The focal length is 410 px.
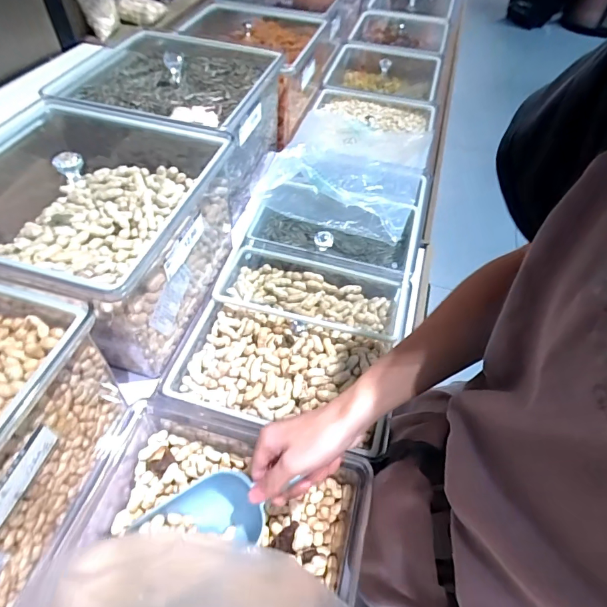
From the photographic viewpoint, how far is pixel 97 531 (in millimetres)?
489

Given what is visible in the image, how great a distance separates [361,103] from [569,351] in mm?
984

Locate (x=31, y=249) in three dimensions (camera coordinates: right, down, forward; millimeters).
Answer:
(-332, -65, 500)

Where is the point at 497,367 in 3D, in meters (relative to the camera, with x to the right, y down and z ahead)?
(0.146, 0.048, 0.308)

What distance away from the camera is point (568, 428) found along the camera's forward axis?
207mm

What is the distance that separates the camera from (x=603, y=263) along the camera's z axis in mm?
206

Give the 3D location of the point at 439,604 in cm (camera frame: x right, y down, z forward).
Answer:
(10.2, 22.6, 30.8)

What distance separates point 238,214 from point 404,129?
49.4cm

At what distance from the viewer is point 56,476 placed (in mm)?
400

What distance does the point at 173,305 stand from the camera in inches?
20.64

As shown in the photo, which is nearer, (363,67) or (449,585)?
(449,585)

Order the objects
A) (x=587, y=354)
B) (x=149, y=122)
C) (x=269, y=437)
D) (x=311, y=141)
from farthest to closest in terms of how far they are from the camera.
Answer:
(x=311, y=141) > (x=149, y=122) > (x=269, y=437) > (x=587, y=354)

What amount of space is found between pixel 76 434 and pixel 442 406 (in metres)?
0.38

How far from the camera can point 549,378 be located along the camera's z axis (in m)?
0.22

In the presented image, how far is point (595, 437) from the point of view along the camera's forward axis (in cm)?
19.3

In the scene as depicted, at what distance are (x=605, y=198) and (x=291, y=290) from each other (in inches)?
19.54

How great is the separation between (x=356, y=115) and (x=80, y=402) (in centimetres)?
91.4

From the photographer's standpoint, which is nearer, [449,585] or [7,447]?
[449,585]

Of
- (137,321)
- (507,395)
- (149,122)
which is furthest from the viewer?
(149,122)

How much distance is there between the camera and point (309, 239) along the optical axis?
0.76 meters

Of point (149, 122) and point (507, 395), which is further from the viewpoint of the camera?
point (149, 122)

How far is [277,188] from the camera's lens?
2.434ft

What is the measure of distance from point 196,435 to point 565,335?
1.503ft
